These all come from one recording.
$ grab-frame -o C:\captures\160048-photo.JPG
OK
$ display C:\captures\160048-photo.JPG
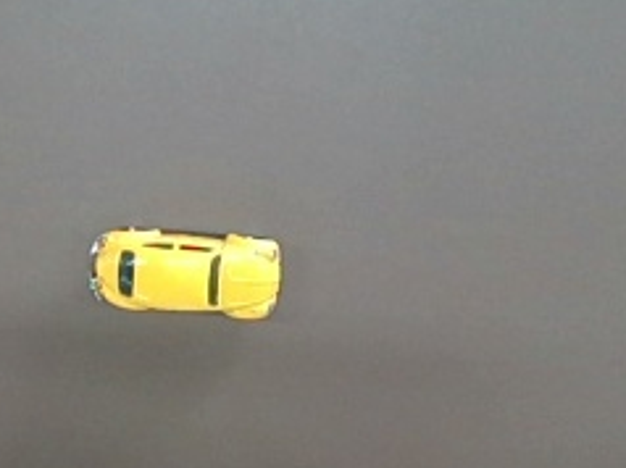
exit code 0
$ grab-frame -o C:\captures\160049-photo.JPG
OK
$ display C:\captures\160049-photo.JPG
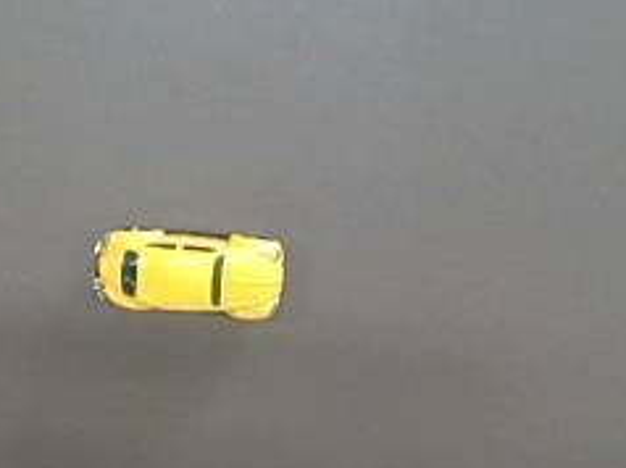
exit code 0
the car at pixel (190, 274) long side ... 108 mm
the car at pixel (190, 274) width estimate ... 44 mm
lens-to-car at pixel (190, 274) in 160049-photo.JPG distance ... 571 mm
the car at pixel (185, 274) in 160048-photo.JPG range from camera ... 571 mm
